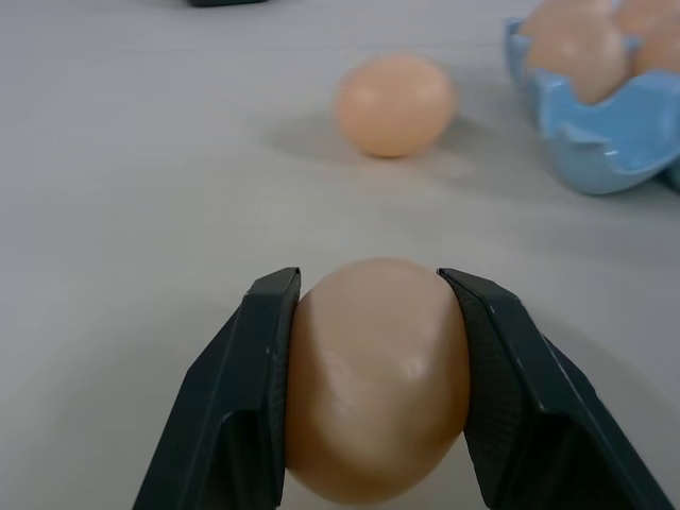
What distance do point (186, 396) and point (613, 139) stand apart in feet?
0.608

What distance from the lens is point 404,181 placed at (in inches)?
7.19

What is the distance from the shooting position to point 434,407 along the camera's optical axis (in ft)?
0.236

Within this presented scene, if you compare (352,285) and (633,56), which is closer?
(352,285)

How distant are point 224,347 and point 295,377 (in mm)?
14

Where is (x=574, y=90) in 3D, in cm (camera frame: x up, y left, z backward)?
(7.0, -9.9, -17.4)

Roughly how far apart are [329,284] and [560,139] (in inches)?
4.72

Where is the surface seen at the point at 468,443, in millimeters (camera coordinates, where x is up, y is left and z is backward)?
(-35, -24, -78)

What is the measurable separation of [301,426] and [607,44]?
197 mm

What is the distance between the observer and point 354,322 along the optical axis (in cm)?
7.7

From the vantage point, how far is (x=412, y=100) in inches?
6.33

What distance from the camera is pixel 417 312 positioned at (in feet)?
0.260

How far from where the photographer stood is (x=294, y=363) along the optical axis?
7.6cm

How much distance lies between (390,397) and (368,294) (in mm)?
21

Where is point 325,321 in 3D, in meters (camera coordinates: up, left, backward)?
(-0.012, 0.003, -0.078)

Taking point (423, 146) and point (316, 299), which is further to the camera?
point (423, 146)

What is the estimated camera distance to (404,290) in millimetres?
83

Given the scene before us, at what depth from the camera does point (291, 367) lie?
0.076m

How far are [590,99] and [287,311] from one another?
0.559 feet

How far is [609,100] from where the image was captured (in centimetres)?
17.1

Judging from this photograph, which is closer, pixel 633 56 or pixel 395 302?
pixel 395 302
